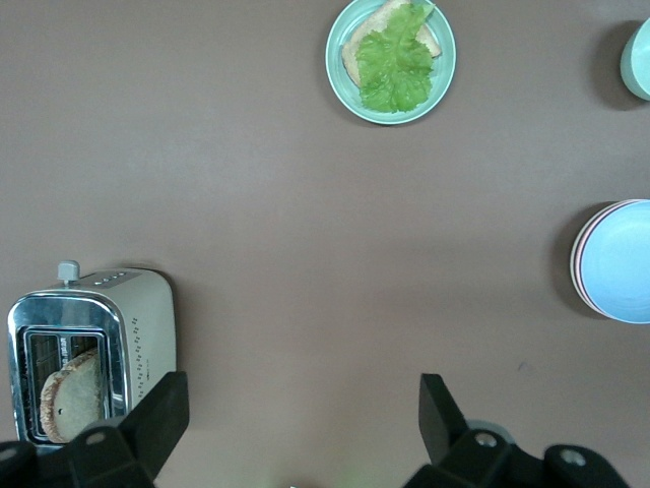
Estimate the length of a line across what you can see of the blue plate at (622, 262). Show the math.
Actual size ≈ 17.5 cm
Opposite edges: (614, 210), (614, 317)
Size in pixels = 317 − 210 = 107 px
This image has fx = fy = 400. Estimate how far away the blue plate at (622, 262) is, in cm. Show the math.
Distance = focal length × actual size / size in pixels = 400 × 17.5 / 107 = 65.4 cm
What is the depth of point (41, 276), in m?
0.675
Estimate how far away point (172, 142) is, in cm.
64.4
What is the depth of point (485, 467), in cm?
9.3
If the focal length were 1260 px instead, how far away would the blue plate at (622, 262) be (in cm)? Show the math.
Distance = focal length × actual size / size in pixels = 1260 × 17.5 / 107 = 206.1 cm
